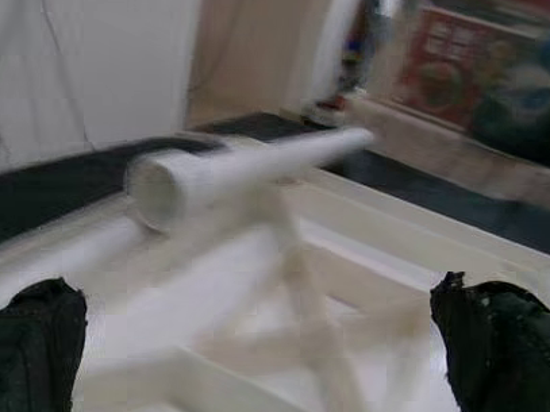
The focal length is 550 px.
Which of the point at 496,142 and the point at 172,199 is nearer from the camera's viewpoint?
the point at 172,199

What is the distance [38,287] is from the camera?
0.306 ft

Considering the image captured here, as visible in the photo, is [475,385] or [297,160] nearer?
[475,385]

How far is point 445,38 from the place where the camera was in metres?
1.018

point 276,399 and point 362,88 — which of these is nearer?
point 276,399

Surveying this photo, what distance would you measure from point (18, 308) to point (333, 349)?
25.1 cm

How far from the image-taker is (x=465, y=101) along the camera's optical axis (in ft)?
3.345

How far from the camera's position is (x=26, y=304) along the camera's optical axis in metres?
0.086

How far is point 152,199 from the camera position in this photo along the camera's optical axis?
337mm

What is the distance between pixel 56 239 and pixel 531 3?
2.984 ft

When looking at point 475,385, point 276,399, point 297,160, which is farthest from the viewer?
point 297,160

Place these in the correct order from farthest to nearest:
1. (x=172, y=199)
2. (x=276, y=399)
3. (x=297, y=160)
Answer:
(x=297, y=160) → (x=172, y=199) → (x=276, y=399)

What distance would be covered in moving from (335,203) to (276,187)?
0.060 m

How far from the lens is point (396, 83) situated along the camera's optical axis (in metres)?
1.074

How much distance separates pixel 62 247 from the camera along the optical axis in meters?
0.299

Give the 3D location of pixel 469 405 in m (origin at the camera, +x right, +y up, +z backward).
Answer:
(0.032, -0.033, -0.093)

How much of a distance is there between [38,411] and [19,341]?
0.038ft

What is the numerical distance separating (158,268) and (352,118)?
0.815m

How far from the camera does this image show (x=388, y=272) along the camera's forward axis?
1.459ft

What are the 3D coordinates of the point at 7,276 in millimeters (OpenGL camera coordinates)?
(-135, -35, -265)

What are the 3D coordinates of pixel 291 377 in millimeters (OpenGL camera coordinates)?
(9, -92, -293)

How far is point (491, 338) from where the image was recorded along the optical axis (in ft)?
0.288

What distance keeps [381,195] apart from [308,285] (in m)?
0.173
